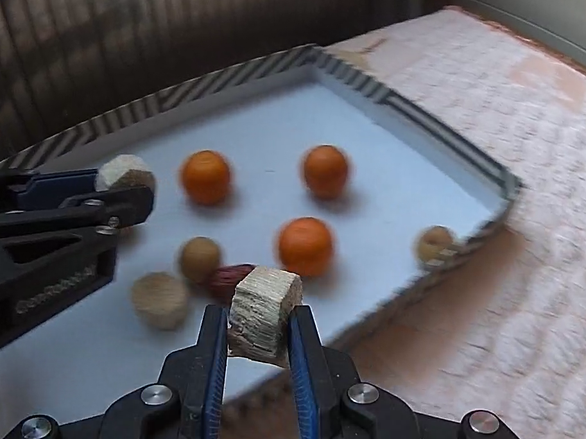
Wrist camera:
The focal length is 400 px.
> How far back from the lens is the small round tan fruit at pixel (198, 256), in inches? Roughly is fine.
8 in.
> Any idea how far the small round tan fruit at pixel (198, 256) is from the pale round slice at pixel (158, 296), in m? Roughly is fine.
0.03 m.
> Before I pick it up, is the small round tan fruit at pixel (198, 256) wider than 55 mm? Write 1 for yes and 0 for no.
0
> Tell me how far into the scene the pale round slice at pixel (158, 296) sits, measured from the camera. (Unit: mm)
190 mm.
